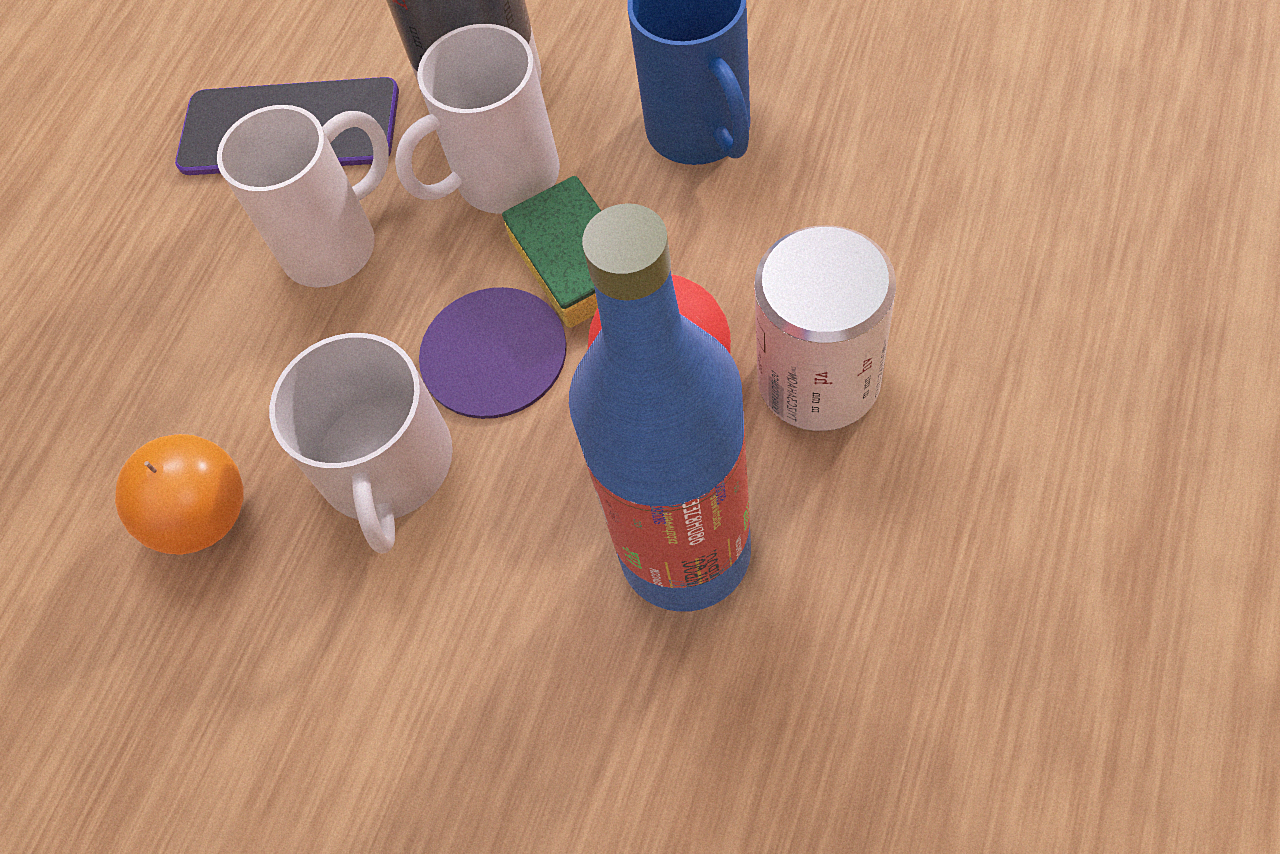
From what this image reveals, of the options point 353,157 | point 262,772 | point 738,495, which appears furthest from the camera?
point 353,157

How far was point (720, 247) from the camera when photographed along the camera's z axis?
0.781 m

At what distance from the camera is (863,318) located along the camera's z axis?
61.9cm

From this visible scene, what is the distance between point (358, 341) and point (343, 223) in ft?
0.366

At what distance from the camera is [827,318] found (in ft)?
2.038

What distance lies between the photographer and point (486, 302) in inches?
30.55

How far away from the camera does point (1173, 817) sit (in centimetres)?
59.9

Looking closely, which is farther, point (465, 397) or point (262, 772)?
point (465, 397)

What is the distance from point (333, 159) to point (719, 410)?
0.358m

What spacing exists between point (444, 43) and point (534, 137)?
0.262 feet

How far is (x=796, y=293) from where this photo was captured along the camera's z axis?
630 mm

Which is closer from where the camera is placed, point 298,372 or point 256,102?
point 298,372

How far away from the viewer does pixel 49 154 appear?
0.880 meters

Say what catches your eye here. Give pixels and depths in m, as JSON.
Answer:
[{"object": "coaster", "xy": [492, 353], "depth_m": 0.758}, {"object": "mug", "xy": [486, 139], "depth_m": 0.746}]

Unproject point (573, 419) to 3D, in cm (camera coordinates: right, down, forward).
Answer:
(-2.9, -0.3, 52.1)

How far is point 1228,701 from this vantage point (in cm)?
62.1

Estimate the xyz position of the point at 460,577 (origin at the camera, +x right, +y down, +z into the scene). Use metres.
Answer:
(-0.104, 0.087, 0.696)

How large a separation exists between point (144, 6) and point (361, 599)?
542 millimetres
